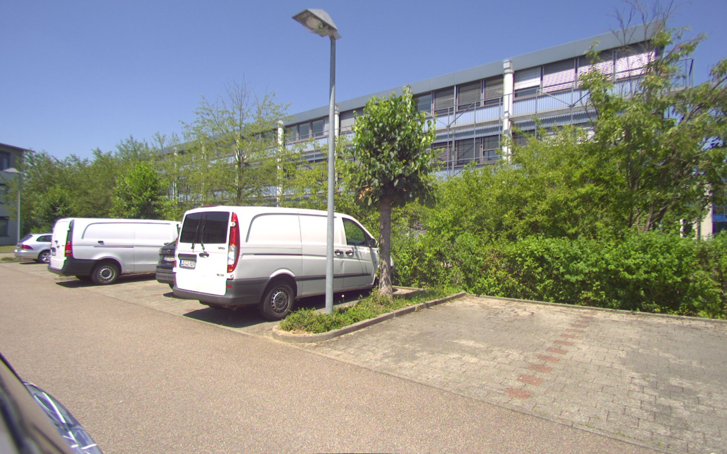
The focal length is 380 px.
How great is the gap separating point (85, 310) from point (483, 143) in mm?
18843

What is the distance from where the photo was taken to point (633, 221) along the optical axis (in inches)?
323

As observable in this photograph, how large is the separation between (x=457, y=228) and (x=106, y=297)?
8.87 meters

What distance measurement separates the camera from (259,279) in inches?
232

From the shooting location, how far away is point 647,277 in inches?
264

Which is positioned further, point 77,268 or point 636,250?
point 77,268

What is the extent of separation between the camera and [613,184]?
8.72 meters

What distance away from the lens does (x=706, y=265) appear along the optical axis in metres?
6.46

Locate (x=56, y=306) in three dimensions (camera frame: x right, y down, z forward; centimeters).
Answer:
(-612, 160, 768)

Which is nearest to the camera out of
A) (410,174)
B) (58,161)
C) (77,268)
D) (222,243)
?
(222,243)

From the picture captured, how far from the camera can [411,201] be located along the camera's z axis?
22.4 ft

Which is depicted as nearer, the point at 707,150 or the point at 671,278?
the point at 671,278

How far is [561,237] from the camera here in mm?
8420

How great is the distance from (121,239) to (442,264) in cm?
920

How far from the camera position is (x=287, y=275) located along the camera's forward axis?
21.4ft

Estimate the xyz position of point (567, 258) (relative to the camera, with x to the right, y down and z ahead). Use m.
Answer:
(4.18, 0.65, 7.55)

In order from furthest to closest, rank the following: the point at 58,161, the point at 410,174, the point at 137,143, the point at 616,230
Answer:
the point at 58,161 > the point at 137,143 > the point at 616,230 > the point at 410,174

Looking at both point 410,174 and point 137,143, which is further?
point 137,143

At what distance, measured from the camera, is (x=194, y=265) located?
19.8ft

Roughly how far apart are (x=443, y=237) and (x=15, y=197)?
3761 cm

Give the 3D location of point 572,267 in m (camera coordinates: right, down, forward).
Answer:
(4.24, 0.80, 7.46)

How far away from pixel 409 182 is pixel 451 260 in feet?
11.0

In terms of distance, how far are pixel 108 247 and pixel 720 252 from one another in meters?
13.9
